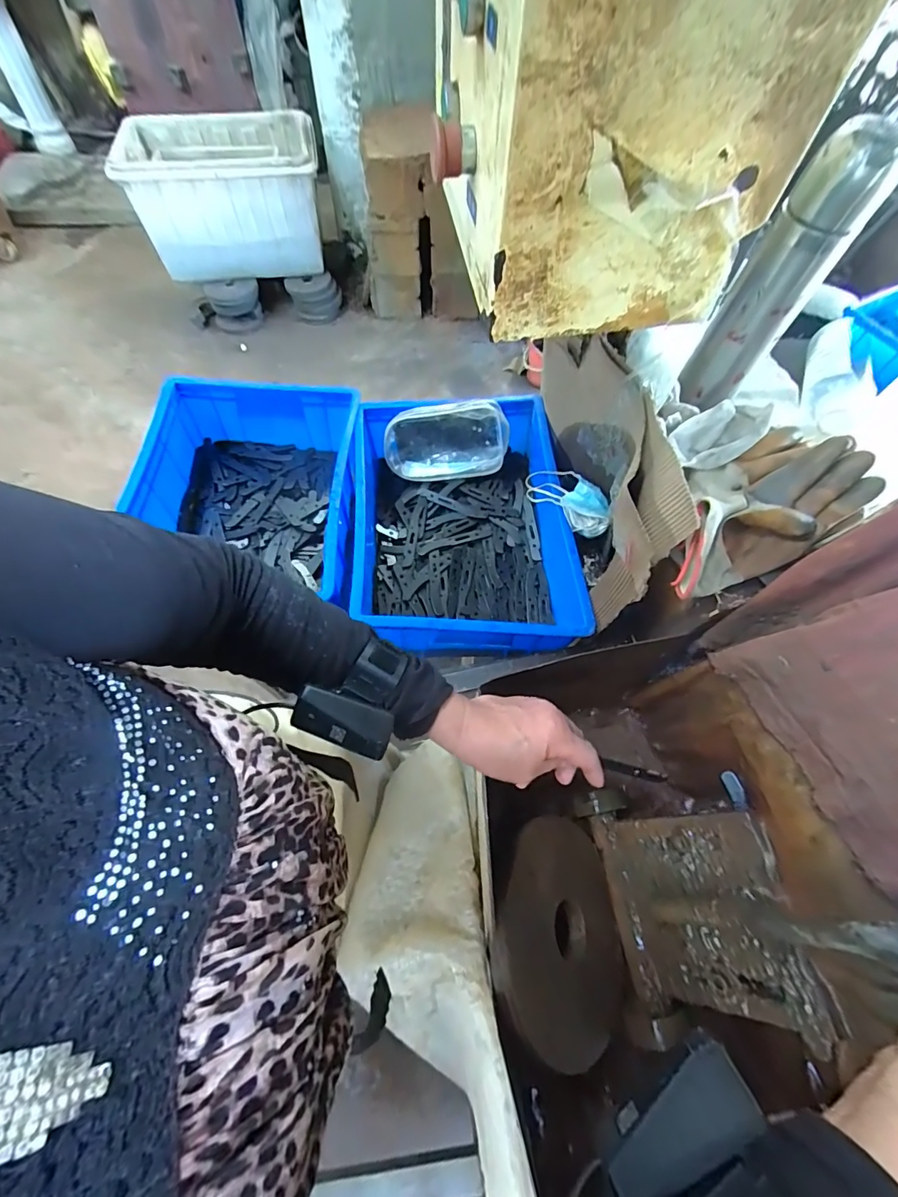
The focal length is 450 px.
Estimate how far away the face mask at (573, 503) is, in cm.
62.1
